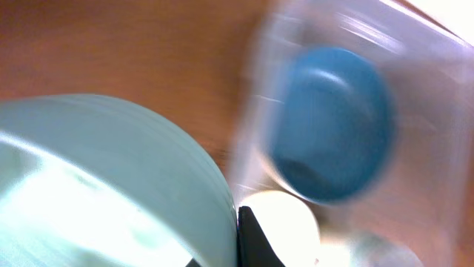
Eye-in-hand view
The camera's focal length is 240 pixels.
<question>the move from the container near column 407, row 208 to the blue bowl near column 329, row 151 in camera left/right, up/down, forward/back?
A: left by 18.0cm / down by 11.4cm / back by 8.4cm
B: right by 18.0cm / up by 11.4cm / back by 8.4cm
C: left by 18.0cm / up by 11.4cm / back by 8.4cm
D: right by 18.0cm / down by 11.4cm / back by 8.4cm</question>
<answer>C</answer>
<question>Is a finger opening of 20cm too small for the blue bowl near column 329, row 151?
A: No
B: Yes</question>
<answer>A</answer>
